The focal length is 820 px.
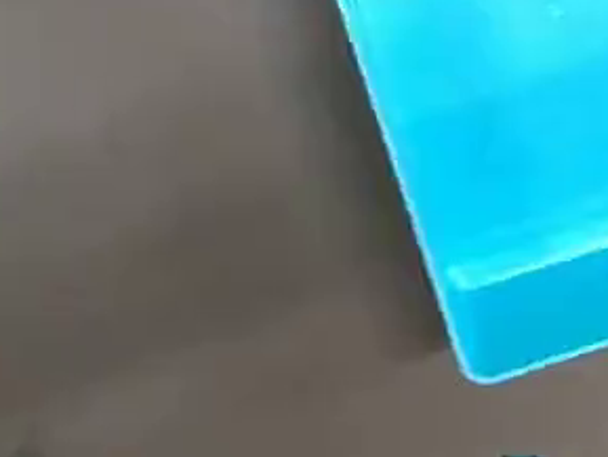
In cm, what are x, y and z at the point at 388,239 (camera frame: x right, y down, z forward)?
(5.3, 0.6, 51.6)

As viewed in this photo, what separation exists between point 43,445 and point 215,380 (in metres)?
0.131

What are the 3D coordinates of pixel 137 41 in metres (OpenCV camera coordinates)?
(-0.099, -0.112, 0.482)

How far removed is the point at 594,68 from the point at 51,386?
40.5 centimetres

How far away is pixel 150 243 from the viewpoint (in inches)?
20.54

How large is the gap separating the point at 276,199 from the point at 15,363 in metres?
0.210

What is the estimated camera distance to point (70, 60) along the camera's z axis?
487mm

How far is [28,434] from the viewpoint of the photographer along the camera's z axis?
0.568 m

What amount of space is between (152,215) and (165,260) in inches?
1.19

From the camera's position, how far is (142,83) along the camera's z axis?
0.490 meters

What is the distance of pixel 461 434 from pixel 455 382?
0.130 feet

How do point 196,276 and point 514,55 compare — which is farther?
point 196,276

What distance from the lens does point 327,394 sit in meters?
0.552

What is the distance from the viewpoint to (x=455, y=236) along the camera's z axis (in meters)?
0.512

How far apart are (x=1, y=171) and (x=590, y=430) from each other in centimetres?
42.1

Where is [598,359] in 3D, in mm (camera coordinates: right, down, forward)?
(193, 85, 537)

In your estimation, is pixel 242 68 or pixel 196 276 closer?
pixel 242 68

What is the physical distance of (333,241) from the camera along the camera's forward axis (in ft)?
1.697

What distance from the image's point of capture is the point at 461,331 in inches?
18.25

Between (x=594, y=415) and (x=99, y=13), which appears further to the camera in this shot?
(x=594, y=415)

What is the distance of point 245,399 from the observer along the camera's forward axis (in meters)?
0.554
